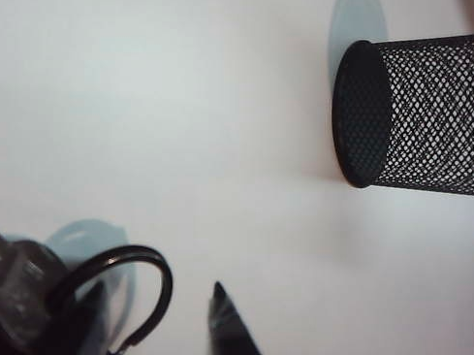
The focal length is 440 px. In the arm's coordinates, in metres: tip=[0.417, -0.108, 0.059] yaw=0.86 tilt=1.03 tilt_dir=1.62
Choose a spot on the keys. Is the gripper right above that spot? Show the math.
Keys: at (5, 292)
Spot straight below the gripper: (104, 285)
Offset right in the picture ≈ -0.022 m
Offset up in the picture ≈ 0.001 m
Picture right, in the arm's axes = (cos(yaw), sin(yaw)) = (cos(0.86), sin(0.86)) = (0.652, 0.758)
Picture up, in the arm's axes = (-sin(yaw), cos(yaw)) = (-0.758, 0.652)
Move = offset right * picture right + offset up * picture up = -0.022 * (0.652, 0.758) + 0.001 * (-0.758, 0.652) = (-0.015, -0.016) m
Goal = tip + move = (0.417, -0.108) + (-0.015, -0.016) = (0.402, -0.124) m
Distance to move = sqrt((-0.015)^2 + (-0.016)^2) = 0.022 m
Lined up (within 0.02 m)? 0.022 >= 0.02, so no
